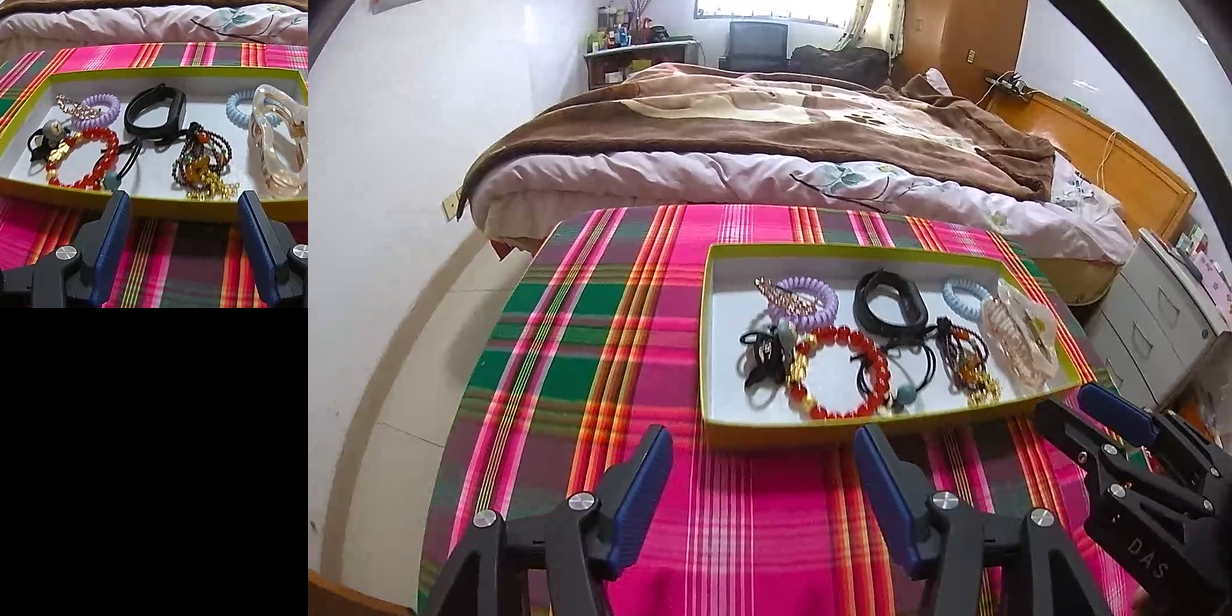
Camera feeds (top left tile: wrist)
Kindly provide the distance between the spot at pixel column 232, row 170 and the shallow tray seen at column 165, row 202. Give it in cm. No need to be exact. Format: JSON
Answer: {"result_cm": 7}
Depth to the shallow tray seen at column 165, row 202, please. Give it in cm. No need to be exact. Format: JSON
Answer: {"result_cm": 18}
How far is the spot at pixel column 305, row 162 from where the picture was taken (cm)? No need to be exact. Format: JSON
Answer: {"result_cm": 17}
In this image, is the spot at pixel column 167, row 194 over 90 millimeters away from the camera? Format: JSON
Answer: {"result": true}
